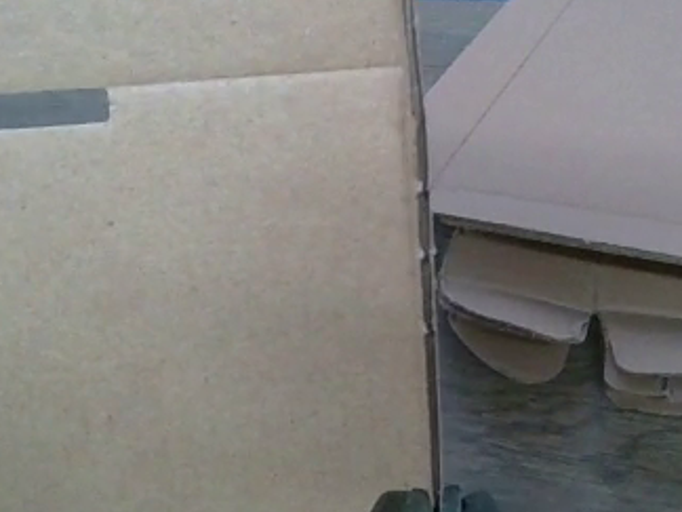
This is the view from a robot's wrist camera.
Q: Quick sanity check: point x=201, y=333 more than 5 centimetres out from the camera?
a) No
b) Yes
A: b
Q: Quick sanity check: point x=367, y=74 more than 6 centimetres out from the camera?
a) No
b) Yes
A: b
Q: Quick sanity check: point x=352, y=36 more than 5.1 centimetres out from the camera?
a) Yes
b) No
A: a
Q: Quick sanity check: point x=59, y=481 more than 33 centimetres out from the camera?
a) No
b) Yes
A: a
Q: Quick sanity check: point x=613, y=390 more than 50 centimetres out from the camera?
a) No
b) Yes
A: a
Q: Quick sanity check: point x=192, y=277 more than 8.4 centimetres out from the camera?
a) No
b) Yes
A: b
